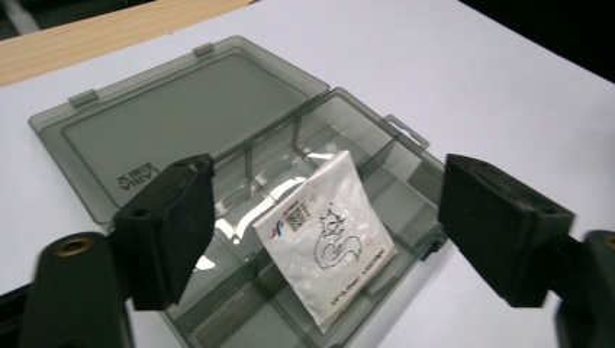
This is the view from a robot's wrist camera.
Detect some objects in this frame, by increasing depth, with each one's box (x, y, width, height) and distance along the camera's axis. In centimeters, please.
1. white plastic packet: [254, 151, 142, 183], 19.1 cm
2. gray transparent plastic box: [30, 36, 414, 311], 27.2 cm

